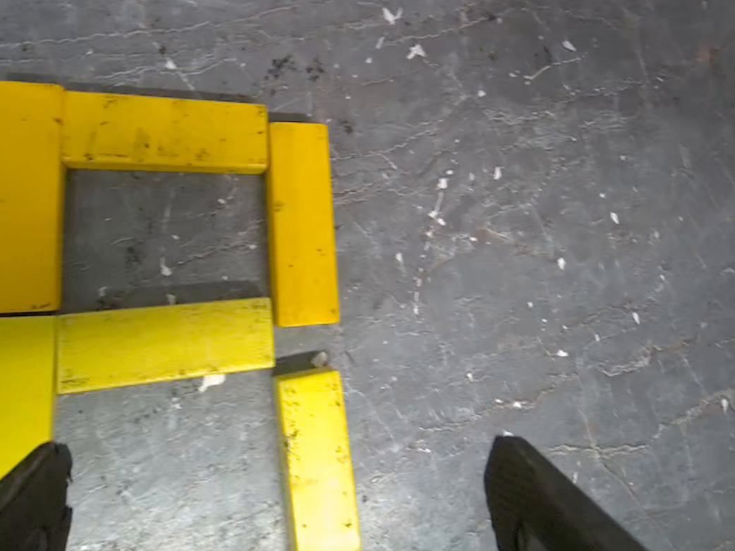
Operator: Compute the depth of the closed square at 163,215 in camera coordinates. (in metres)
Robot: 0.207 m.
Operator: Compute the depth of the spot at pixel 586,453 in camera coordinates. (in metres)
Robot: 0.302 m.
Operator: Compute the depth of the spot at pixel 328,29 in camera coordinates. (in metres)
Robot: 0.247 m.
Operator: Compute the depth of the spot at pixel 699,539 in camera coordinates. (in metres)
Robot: 0.332 m.
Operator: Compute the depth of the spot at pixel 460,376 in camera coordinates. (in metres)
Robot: 0.271 m.
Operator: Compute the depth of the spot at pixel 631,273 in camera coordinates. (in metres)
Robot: 0.325 m.
